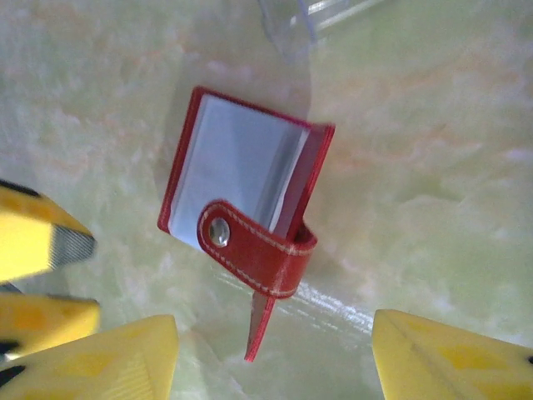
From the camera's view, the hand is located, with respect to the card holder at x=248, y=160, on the right.
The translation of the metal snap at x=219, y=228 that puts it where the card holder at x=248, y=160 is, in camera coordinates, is 0.6 cm right, 3.4 cm up and 7.6 cm forward.
